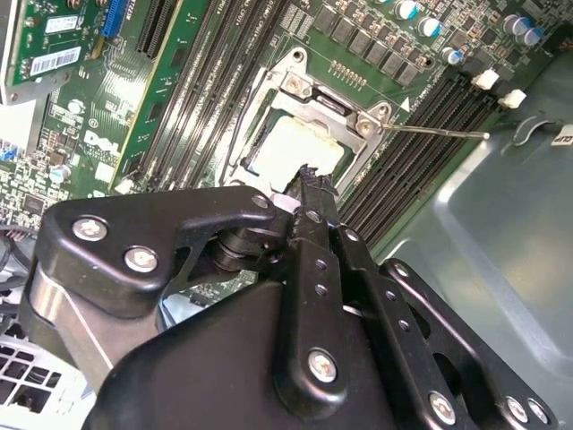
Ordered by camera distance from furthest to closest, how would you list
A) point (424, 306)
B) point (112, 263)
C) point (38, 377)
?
point (38, 377) > point (424, 306) > point (112, 263)

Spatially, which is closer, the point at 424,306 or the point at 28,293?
the point at 28,293

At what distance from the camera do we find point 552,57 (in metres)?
0.186

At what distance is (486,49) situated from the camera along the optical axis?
18.3cm

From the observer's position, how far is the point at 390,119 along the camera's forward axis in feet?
0.661

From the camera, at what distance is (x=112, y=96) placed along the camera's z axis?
19.1 centimetres

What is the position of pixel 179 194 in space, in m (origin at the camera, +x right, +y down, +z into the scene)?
(-0.028, -0.005, 0.095)

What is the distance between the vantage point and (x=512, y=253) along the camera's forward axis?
0.544 ft

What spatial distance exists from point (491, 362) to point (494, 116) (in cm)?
15.7

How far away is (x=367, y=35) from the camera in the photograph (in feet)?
0.572

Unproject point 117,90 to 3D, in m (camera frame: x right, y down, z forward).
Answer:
(-0.090, -0.066, 0.190)

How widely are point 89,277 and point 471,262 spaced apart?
0.179 m

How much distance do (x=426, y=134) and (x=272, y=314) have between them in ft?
0.550

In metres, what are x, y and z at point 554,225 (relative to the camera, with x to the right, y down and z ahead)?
(0.119, 0.005, 0.155)

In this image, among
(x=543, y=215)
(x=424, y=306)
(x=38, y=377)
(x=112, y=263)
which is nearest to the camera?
(x=112, y=263)

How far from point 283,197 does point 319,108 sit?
2.99 inches

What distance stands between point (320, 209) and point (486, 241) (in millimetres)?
102

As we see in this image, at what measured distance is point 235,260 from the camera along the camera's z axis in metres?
0.107

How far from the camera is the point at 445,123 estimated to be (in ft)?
0.661

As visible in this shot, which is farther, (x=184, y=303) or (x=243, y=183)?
(x=184, y=303)

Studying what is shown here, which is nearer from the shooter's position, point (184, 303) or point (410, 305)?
point (410, 305)

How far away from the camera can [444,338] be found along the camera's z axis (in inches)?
3.91

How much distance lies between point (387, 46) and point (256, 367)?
0.173 meters
